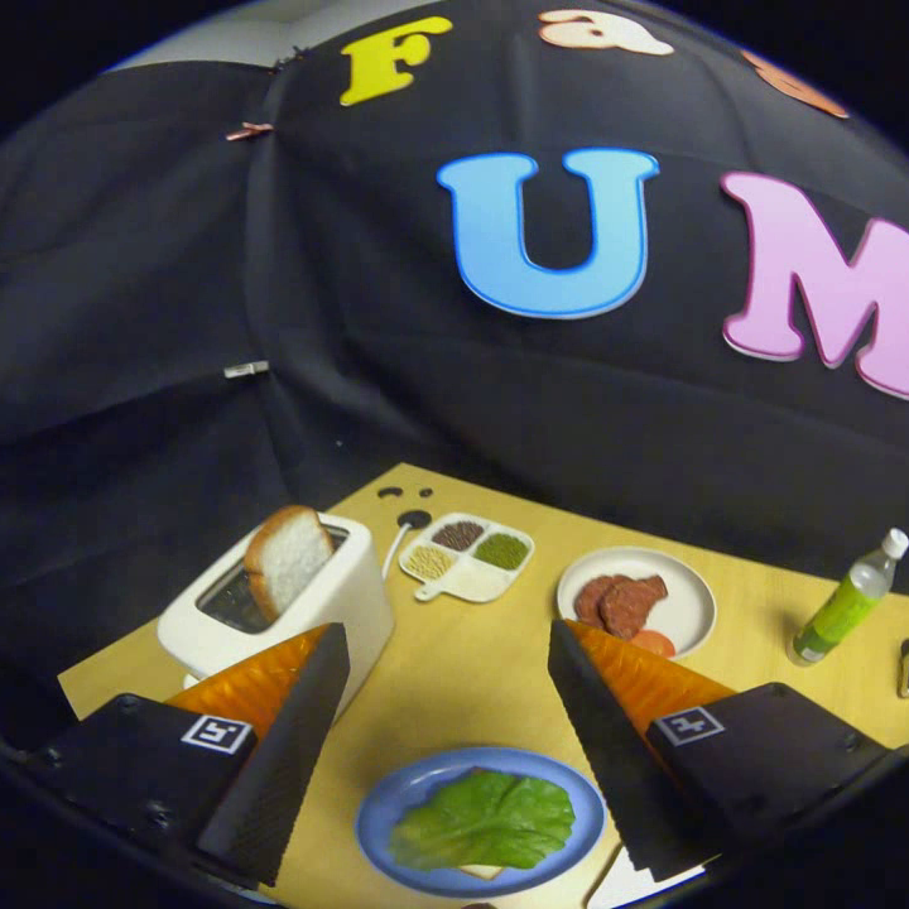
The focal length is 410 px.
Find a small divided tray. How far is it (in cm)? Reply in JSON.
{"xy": [466, 557], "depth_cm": 54.3}
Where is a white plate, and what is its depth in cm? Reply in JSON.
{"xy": [684, 614], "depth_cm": 41.8}
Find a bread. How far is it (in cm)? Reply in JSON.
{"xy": [292, 547], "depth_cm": 31.7}
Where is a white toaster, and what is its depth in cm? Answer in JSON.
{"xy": [207, 629], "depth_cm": 25.7}
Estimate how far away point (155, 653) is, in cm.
37.7
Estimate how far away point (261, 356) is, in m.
0.878
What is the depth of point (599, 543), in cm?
57.4
